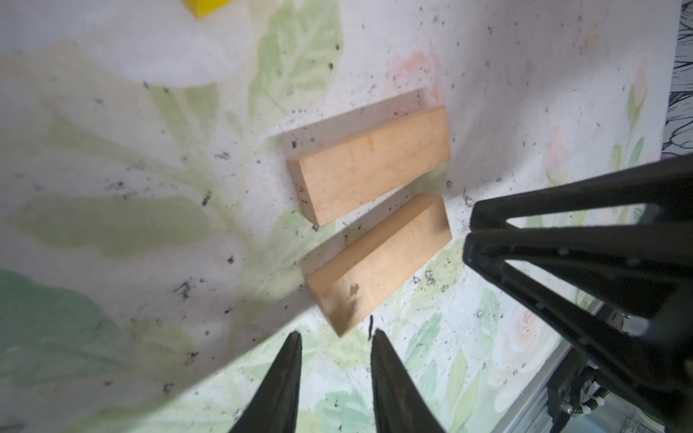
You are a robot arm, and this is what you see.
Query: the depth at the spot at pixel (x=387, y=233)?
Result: Roughly 112 mm.
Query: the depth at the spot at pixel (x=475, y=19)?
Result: Roughly 132 mm.
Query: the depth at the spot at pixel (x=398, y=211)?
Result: Roughly 124 mm.
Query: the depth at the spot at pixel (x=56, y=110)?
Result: Roughly 64 mm.
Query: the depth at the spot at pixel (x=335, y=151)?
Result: Roughly 89 mm.
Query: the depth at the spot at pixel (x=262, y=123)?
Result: Roughly 89 mm.
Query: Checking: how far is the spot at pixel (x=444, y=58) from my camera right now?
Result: Roughly 125 mm.
